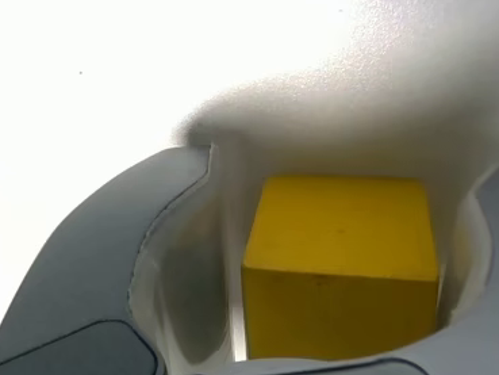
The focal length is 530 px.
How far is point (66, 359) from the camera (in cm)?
7.1
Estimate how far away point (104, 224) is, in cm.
9.5
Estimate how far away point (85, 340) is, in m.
0.07
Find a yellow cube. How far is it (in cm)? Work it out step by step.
Position in the image: (341, 263)
Edges: (242, 268), (437, 268)
Size in pixels = 437 - 242 = 195 px
Real size ≈ 3.9 cm
Distance = focal length × real size / size in pixels = 530 × 3.9 / 195 = 10.6 cm
